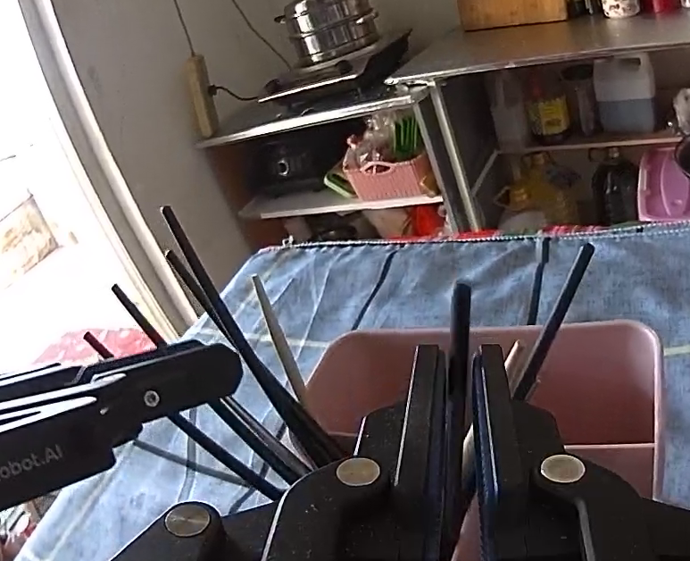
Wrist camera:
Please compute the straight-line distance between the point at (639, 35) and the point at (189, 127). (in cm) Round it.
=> Approximately 122 cm.
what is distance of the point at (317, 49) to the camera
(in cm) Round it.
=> Approximately 137 cm.
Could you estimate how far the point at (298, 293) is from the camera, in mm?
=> Approximately 590 mm.
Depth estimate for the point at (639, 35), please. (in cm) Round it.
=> Approximately 95 cm.
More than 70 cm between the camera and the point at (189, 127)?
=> Yes.
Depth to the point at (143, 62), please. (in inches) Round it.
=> Approximately 54 in.
